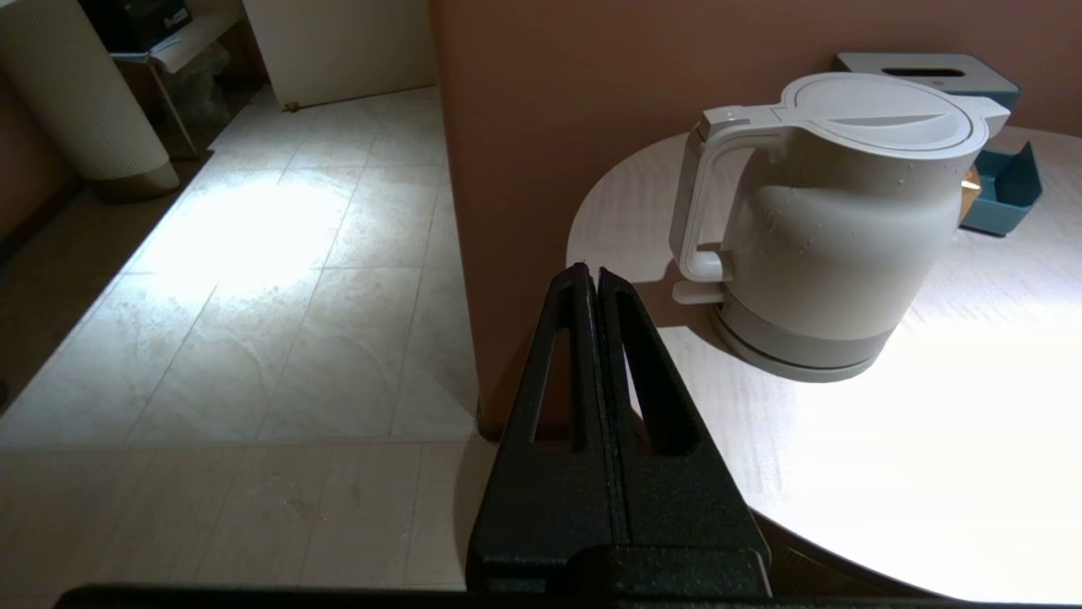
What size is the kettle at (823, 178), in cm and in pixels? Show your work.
True span: about 21.5 cm
Edges: (741, 357), (872, 74)
Span in the image = sqrt((872 - 741)^2 + (357 - 74)^2) = 312 px
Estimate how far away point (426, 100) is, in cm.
238.1
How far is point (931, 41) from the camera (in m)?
0.675
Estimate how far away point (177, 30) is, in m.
1.955
